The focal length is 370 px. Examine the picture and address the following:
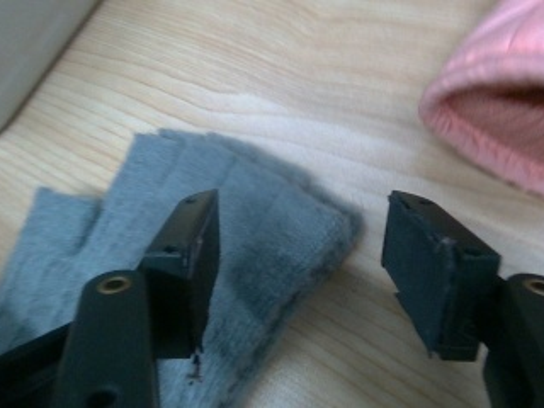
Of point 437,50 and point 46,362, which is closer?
point 46,362

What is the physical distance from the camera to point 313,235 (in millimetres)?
104

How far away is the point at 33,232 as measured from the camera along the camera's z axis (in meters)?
0.15

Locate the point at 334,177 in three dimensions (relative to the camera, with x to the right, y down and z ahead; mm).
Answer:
(23, -10, 139)

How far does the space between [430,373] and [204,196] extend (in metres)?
0.08

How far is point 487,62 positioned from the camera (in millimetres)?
99

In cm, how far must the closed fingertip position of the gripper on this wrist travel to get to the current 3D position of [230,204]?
2.4

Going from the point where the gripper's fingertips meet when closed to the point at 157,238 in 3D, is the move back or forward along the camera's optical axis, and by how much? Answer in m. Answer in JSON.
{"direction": "back", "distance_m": 0.035}

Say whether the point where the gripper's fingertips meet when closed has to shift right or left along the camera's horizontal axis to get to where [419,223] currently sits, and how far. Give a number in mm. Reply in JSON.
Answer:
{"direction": "right", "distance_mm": 25}

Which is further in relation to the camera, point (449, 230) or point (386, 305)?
point (386, 305)

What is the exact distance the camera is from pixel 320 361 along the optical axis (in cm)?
11.8

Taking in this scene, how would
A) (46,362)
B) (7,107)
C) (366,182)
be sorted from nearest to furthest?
(46,362), (366,182), (7,107)

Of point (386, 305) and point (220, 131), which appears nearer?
point (386, 305)

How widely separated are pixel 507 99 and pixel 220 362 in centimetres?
10.9

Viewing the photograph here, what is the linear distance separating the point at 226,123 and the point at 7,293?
112 mm

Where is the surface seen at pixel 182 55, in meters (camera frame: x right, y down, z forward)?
(-0.044, -0.073, 0.181)

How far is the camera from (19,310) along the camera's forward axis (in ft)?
0.46

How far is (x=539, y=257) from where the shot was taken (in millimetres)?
112

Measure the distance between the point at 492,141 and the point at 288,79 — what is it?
8.4 centimetres

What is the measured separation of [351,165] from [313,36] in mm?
67

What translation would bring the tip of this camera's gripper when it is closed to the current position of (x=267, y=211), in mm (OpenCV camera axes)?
(-8, -4, 3)

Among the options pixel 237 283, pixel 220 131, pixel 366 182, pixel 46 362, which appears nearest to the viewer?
pixel 46 362

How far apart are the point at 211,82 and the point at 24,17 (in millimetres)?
101

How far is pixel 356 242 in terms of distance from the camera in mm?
126

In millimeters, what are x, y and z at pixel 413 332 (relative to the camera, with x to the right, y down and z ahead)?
(44, 40, 114)

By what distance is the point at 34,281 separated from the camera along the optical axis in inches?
5.55

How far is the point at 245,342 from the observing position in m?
0.10
